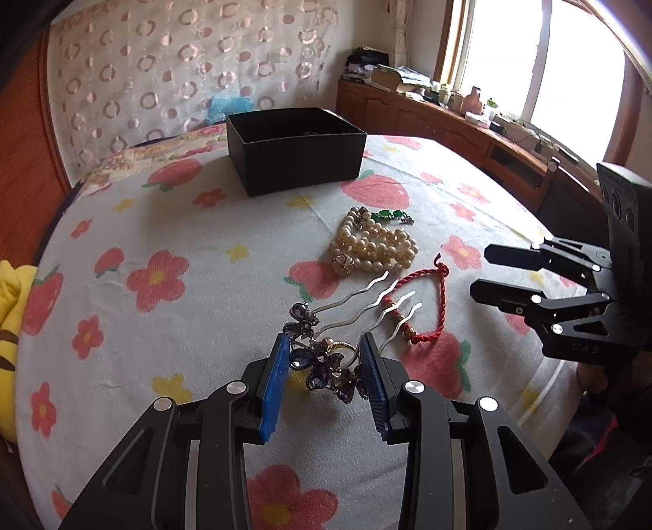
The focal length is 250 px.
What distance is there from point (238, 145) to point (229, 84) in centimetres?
198.1

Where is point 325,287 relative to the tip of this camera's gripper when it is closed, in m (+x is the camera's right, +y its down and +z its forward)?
(0.000, -0.028, 0.039)

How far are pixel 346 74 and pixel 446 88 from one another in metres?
0.921

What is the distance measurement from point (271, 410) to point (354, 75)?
2427mm

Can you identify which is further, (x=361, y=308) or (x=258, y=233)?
(x=258, y=233)

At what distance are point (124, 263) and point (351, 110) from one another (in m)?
2.239

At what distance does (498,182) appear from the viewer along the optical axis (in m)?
1.038

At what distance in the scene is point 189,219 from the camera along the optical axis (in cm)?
20.4

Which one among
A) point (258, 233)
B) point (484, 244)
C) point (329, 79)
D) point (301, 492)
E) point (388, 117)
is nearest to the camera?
point (301, 492)

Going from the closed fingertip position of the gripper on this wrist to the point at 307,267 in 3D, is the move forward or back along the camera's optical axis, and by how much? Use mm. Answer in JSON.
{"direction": "forward", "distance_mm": 49}

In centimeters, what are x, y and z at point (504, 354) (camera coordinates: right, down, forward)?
(13.3, 5.7, 14.6)

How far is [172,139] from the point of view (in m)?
1.021

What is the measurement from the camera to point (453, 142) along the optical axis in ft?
3.872

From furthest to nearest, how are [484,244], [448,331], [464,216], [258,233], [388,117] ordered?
1. [388,117]
2. [464,216]
3. [484,244]
4. [258,233]
5. [448,331]

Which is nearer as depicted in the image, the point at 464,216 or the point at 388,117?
the point at 464,216

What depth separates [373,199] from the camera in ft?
0.817

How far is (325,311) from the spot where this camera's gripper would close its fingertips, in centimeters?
3.0

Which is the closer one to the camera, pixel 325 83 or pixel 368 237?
pixel 368 237

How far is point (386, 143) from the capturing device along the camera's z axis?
0.378 metres

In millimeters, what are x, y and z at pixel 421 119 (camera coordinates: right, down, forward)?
(617, -1018, 1302)

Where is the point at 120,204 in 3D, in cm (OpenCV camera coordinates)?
(-24.5, -8.8, 21.6)

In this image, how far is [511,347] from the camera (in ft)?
0.489

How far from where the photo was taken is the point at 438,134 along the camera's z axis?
124.7 cm

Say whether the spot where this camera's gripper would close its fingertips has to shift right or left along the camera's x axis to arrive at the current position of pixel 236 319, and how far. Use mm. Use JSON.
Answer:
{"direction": "left", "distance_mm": 55}

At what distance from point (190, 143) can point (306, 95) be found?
1.283 m

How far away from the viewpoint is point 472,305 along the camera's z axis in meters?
0.172

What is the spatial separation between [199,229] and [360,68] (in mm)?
2265
